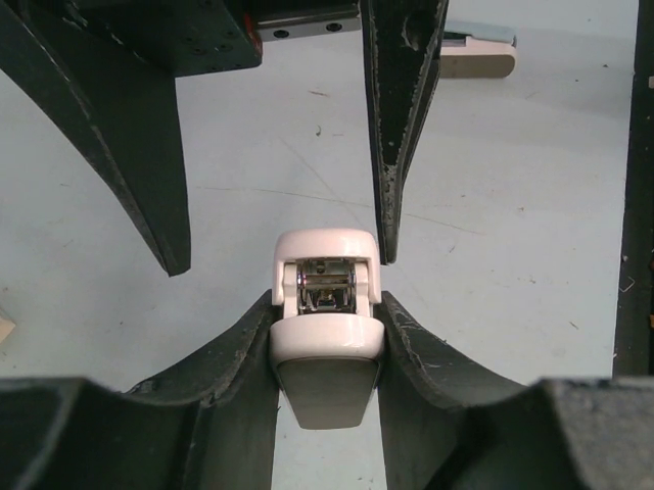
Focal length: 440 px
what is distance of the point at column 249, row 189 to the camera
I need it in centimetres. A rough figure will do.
Looking through the camera, the point at column 249, row 189 is about 38 cm away.
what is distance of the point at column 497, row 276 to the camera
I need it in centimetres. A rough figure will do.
Looking through the camera, the point at column 497, row 276 is about 31 cm away.
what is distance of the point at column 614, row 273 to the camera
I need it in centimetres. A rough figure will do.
Looking through the camera, the point at column 614, row 273 is about 30 cm away.
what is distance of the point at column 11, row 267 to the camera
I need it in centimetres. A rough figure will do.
Looking through the camera, the point at column 11, row 267 is about 37 cm away.
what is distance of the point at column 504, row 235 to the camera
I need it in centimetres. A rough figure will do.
Looking through the camera, the point at column 504, row 235 is about 32 cm away.
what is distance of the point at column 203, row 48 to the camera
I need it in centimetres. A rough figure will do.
Looking through the camera, the point at column 203, row 48 is about 15 cm away.
